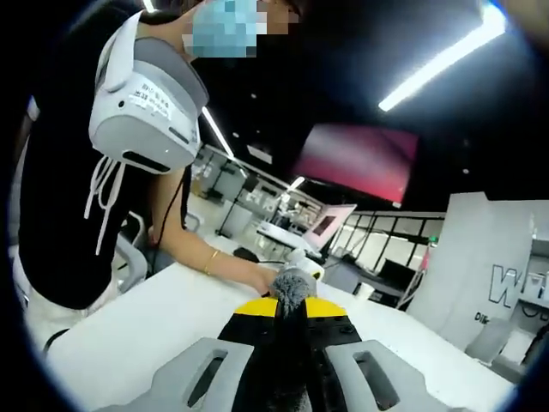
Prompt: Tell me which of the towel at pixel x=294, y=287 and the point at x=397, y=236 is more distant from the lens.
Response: The point at x=397, y=236.

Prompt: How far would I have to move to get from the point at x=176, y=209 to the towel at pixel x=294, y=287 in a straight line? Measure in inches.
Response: 14.8in.

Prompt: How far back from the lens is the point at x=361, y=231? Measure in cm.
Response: 528.2cm.

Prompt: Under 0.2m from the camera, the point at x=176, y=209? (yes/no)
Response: No.

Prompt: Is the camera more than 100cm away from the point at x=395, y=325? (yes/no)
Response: No.

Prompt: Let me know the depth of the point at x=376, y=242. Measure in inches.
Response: 177.1in.

